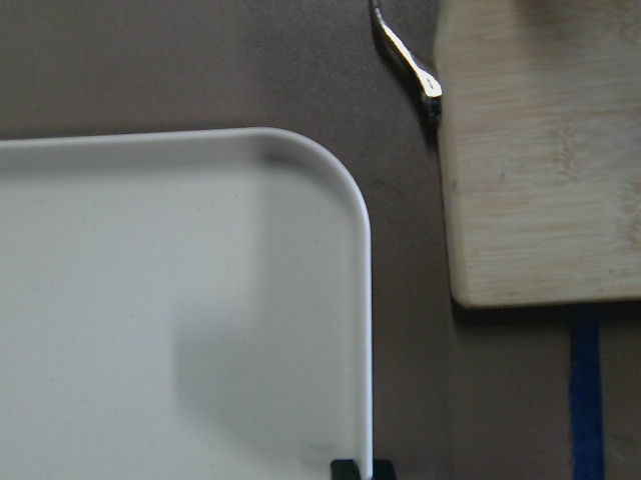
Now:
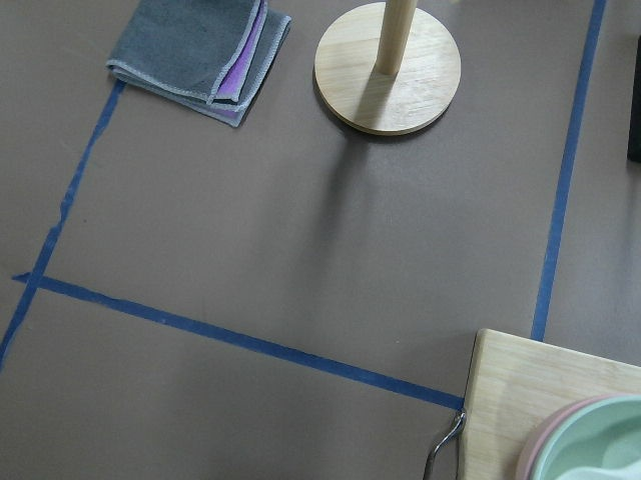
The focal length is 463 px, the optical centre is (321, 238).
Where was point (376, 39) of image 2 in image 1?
out of view
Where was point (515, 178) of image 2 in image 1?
out of view
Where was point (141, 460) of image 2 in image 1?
out of view
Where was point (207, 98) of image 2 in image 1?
out of view
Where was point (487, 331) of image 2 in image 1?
out of view
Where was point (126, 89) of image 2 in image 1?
out of view
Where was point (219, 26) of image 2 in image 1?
out of view
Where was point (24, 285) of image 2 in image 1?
out of view
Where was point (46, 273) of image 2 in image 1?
out of view
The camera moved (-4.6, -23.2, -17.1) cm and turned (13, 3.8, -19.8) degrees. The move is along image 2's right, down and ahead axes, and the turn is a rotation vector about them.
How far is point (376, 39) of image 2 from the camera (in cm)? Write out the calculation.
In image 1: out of view, so can't triangulate
Estimated depth ≈ 41.4 cm
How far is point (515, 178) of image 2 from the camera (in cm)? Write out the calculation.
In image 1: out of view, so can't triangulate
Estimated depth ≈ 39.8 cm
